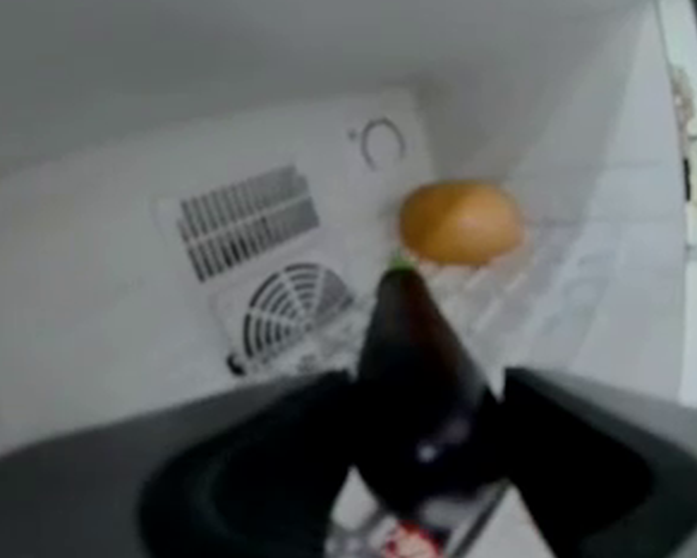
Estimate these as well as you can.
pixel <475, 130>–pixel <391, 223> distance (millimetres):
103
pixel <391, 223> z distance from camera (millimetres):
286
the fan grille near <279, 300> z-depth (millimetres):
227
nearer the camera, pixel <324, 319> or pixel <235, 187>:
pixel <235, 187>
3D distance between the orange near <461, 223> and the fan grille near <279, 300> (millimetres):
122
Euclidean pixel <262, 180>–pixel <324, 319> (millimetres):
97
